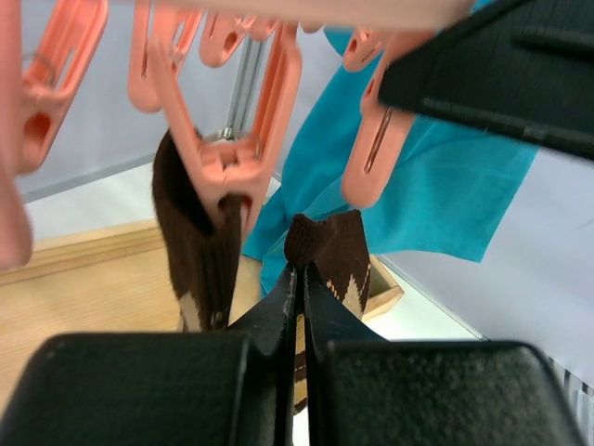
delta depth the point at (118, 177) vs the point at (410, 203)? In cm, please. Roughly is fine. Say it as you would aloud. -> Twenty-six centimetres
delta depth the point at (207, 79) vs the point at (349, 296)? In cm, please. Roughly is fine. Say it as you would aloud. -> Forty-eight centimetres
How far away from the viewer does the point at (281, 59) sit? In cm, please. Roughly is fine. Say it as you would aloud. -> Eight centimetres
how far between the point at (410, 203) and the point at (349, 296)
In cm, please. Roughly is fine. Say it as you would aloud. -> Seventeen centimetres
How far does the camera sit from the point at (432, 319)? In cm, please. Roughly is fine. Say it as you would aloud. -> Fifty-nine centimetres
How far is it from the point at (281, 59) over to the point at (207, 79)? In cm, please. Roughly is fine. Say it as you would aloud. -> Sixty-four centimetres
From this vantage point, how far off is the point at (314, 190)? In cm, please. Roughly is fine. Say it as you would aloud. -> Fifty-six centimetres
